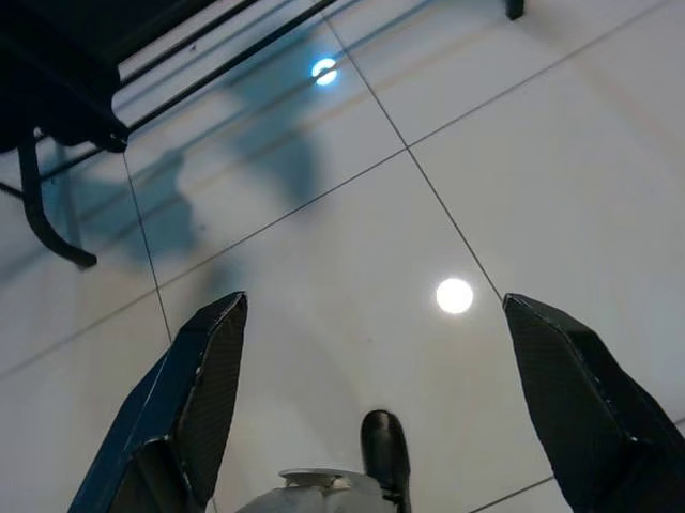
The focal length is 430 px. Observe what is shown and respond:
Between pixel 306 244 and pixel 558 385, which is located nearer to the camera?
pixel 558 385

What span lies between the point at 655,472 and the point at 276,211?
812mm

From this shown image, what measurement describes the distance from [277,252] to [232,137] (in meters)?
0.289

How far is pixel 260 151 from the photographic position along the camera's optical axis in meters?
0.898

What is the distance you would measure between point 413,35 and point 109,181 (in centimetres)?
73.8

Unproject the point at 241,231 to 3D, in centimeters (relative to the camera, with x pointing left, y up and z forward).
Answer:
(20.1, 4.0, 85.9)

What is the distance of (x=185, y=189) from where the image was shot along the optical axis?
0.921 meters

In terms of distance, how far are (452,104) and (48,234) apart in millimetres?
819

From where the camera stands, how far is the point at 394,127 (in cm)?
82.0

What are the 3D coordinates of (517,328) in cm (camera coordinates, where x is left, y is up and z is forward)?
(-4.3, -1.9, 10.8)

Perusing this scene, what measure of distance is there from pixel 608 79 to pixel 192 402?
36.95 inches

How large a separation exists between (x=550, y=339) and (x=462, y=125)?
0.765 metres

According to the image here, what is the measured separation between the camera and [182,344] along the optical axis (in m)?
0.084

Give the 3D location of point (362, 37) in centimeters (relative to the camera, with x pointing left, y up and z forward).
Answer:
(-4.1, 44.8, 90.6)

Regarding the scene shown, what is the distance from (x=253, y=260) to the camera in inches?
32.78

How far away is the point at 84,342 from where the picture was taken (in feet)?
2.887

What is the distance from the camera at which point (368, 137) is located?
0.840 m

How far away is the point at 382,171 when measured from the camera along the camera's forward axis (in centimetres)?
80.9

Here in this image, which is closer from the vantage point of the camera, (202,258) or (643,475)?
(643,475)

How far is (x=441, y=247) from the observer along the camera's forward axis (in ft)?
2.407
